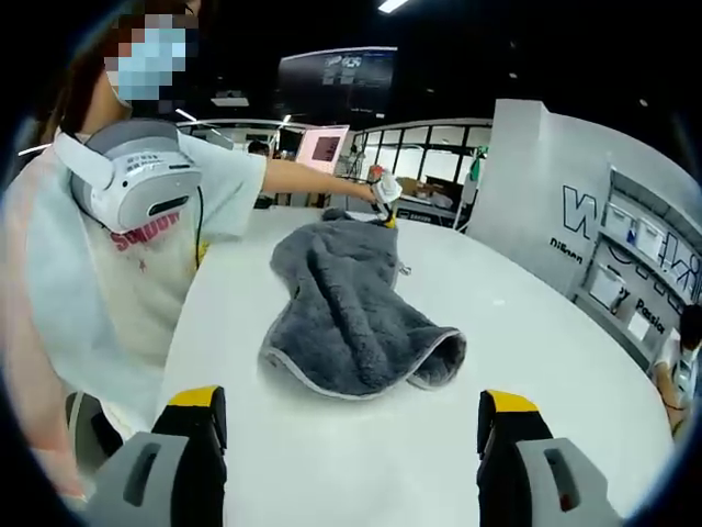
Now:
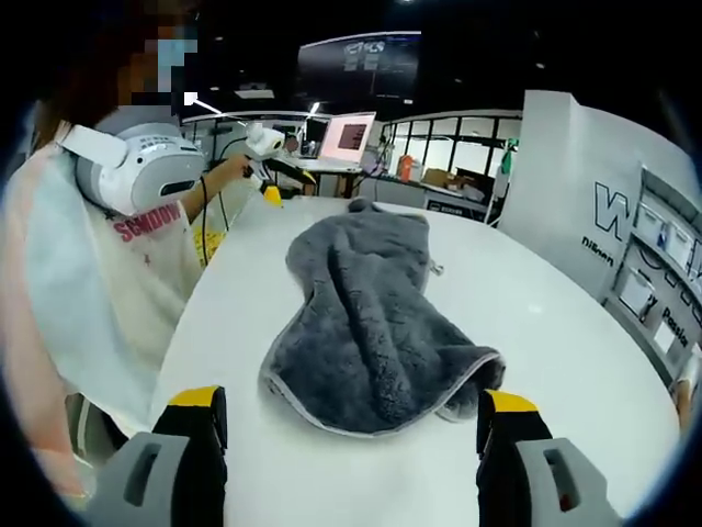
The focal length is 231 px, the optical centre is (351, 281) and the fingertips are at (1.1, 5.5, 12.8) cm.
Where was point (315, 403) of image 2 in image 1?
[309, 374]
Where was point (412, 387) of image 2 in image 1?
[388, 359]
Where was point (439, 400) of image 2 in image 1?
[410, 368]
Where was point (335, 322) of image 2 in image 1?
[319, 311]
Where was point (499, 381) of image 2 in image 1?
[462, 355]
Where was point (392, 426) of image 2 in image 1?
[374, 390]
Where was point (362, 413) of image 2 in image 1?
[349, 380]
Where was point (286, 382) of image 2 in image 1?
[287, 354]
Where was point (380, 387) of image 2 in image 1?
[361, 359]
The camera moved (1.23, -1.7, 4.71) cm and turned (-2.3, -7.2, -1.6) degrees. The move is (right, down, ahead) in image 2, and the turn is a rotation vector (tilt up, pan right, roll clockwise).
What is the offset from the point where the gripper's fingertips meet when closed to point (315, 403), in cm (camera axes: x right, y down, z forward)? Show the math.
In image 1: (309, 374)
Lens distortion: too large to triangulate
Estimated depth ~ 16.1 cm
Right of the camera ~ -2.8 cm
Down from the camera ~ 9.5 cm
From the fingertips = (right, down, depth) - fingertips = (-2.8, 9.5, 16.1) - (1.1, 5.5, 12.8) = (-3.9, 4.0, 3.3) cm
Between the fingers? no
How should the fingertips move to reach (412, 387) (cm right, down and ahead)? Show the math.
In image 1: (388, 359)
Lens distortion: too large to triangulate
Estimated depth ~ 17.9 cm
Right of the camera ~ 5.2 cm
Down from the camera ~ 9.0 cm
From the fingertips = (right, down, depth) - fingertips = (5.2, 9.0, 17.9) - (1.1, 5.5, 12.8) = (4.1, 3.5, 5.1) cm
Between the fingers? no
